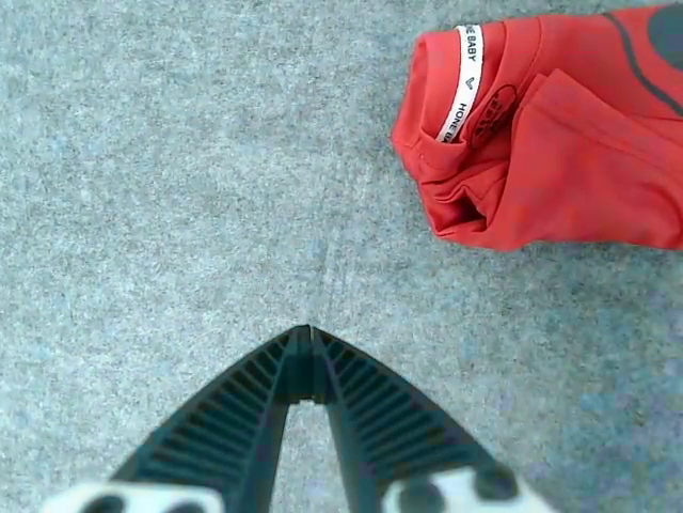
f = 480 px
How far is the surface at (233, 118) from me, looking through this camera?

10.2 in

whether the surface at (174, 433) is farther from the viewer than the surface at (83, 366)

No

the depth at the surface at (479, 115)?

8.7 in

Which sits closer to the camera, the surface at (494, 376) or the surface at (490, 475), in this frame?

The surface at (490, 475)

What depth does the camera see the surface at (131, 207) at?

10.5 in

